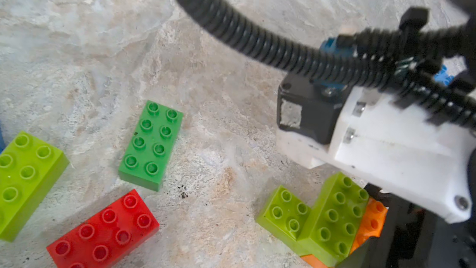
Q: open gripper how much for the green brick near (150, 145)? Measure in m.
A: 0.03
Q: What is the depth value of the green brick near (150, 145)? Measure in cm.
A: 20
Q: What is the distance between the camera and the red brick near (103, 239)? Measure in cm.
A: 17
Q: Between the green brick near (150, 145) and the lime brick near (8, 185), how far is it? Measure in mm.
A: 92
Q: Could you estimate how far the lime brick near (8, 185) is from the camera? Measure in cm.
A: 17
